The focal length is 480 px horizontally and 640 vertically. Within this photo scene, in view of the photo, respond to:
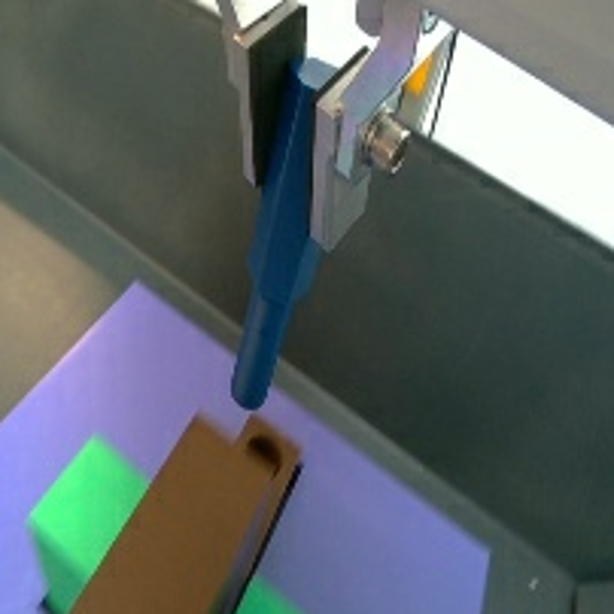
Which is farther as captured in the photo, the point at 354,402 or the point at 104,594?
the point at 354,402

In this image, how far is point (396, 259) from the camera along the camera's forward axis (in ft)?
1.004

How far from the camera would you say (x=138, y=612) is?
12.3cm

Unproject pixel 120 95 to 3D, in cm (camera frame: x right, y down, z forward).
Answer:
(-14.1, -12.0, 34.5)

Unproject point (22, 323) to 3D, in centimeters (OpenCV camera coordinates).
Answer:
(-19.5, 0.9, 31.2)

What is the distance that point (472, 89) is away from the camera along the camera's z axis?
0.364 metres

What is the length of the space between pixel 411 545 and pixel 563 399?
121 millimetres

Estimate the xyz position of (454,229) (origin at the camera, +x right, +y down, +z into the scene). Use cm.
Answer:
(8.8, -3.5, 28.9)

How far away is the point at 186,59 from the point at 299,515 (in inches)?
9.26

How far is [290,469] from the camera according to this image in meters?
0.237

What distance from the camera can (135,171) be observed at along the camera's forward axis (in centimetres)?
35.8

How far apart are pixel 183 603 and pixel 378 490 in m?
0.146

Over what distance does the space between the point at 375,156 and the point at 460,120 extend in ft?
0.921

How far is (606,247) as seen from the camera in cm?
26.2

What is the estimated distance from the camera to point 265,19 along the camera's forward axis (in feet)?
0.409

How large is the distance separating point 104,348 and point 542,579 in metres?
0.291

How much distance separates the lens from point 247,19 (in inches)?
4.76

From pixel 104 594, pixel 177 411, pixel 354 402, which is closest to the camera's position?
pixel 104 594

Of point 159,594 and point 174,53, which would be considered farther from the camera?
point 174,53

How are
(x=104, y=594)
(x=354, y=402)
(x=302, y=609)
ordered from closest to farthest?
(x=104, y=594)
(x=302, y=609)
(x=354, y=402)

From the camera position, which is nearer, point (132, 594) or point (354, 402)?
point (132, 594)

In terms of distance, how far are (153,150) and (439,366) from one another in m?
0.235

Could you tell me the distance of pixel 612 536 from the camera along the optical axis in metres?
0.302
